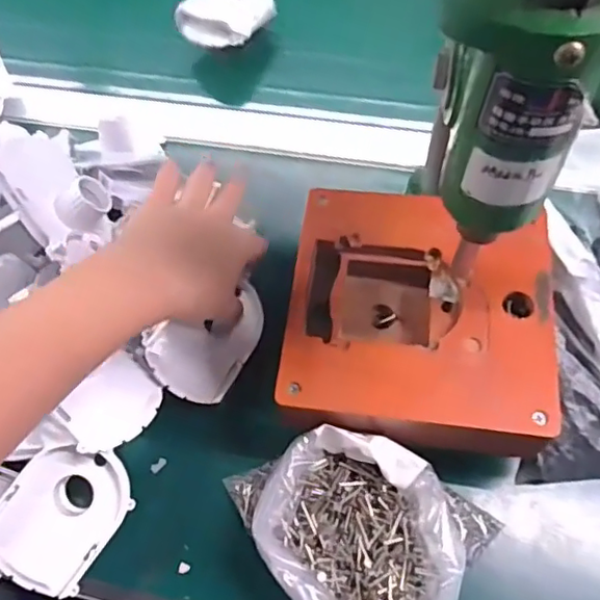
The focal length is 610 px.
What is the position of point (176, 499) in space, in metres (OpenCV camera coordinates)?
(-0.078, 0.126, 0.384)

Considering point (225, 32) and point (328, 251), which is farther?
point (225, 32)

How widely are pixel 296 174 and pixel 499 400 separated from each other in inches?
10.07

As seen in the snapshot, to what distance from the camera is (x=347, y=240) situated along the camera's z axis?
0.388m

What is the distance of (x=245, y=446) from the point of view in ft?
1.294

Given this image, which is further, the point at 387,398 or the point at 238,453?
the point at 238,453

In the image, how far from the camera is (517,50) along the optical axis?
7.48 inches

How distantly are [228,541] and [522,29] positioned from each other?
311 mm

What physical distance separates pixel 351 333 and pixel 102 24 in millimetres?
1195

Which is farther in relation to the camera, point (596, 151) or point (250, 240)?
point (596, 151)

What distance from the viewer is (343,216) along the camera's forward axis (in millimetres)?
392

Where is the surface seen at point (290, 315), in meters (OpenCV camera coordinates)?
(-0.006, 0.009, 0.360)

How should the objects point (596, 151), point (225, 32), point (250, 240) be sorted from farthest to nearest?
point (225, 32) → point (596, 151) → point (250, 240)

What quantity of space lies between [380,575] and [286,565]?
0.052m

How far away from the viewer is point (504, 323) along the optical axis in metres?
0.349

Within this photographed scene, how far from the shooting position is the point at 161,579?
0.363m

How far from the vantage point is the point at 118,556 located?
0.369m

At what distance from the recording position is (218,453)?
393mm

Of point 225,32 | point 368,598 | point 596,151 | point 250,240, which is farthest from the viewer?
point 225,32

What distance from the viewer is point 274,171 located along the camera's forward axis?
0.498 metres

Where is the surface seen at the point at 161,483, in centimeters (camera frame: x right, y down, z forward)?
(-8.8, 11.7, 38.9)

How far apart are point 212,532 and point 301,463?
81 mm

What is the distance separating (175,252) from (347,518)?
7.01 inches
